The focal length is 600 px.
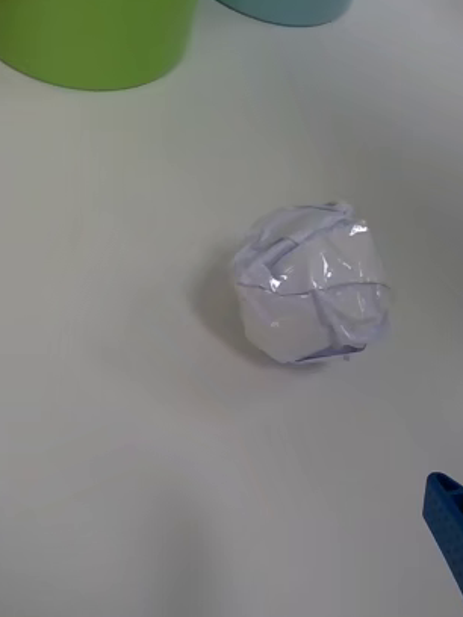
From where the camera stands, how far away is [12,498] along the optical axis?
0.798 feet

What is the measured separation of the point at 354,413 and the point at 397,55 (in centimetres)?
32.6

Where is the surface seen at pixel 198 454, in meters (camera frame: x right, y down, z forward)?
(-0.015, 0.068, 0.275)

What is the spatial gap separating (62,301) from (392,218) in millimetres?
216

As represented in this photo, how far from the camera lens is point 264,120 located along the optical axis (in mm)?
409

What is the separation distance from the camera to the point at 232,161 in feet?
1.25

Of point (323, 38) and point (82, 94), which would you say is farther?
point (323, 38)

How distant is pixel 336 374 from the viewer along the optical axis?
1.039 feet

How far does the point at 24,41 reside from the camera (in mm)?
354

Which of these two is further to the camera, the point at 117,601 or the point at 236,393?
the point at 236,393

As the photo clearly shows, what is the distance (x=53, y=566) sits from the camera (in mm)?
234

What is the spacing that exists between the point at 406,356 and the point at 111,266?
170mm

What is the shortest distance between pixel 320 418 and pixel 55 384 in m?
0.13

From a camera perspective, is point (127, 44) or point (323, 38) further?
point (323, 38)

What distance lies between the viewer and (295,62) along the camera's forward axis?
1.483ft

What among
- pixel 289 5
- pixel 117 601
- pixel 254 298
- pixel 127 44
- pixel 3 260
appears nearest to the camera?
pixel 117 601

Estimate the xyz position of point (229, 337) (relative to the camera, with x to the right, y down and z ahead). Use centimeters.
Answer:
(-0.1, 1.6, 31.1)

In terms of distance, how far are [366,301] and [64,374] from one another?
0.14m

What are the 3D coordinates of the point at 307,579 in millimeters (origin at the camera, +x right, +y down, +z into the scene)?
(34, 120, 259)

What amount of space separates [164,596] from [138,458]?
5.9 cm

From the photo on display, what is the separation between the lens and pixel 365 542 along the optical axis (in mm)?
275

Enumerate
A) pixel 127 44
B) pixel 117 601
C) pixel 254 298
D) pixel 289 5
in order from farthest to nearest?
pixel 289 5, pixel 127 44, pixel 254 298, pixel 117 601

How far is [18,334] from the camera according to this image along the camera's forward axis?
283 mm
